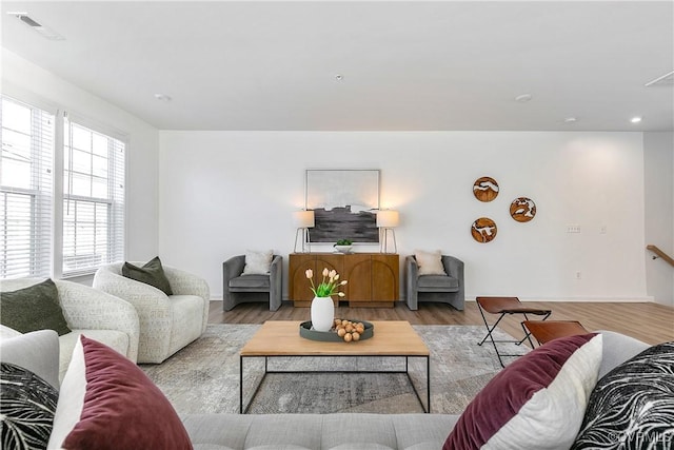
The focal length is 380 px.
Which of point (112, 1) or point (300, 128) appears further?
point (300, 128)

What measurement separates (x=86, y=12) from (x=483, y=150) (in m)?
5.31

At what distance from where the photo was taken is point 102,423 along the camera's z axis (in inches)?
26.9

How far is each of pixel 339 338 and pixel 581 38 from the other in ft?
10.0

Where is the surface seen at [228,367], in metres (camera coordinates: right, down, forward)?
(-0.89, 1.16, 3.07)

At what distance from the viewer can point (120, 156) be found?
5.14 m

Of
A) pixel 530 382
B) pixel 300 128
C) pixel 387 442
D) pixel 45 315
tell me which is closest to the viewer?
pixel 530 382

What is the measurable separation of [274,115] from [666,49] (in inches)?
164

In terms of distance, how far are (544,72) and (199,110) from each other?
13.4 ft

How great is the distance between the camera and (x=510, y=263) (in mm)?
5980

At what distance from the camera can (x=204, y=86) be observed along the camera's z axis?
13.6ft

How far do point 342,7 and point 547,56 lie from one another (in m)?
1.98

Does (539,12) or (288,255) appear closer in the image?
(539,12)

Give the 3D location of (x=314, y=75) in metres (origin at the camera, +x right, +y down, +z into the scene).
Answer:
(-0.23, -1.51, 3.79)

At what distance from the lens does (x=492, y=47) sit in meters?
3.21

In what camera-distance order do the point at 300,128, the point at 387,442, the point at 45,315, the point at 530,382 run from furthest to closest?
the point at 300,128 → the point at 45,315 → the point at 387,442 → the point at 530,382

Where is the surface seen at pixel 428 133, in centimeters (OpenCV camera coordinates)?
(146, -146, 601)

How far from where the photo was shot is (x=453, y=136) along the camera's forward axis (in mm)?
6016

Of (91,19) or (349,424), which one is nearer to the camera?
(349,424)

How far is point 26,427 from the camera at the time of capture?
720mm

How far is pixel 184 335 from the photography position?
342cm

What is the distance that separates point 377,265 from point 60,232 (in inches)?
152

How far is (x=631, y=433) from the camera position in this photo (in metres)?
0.71
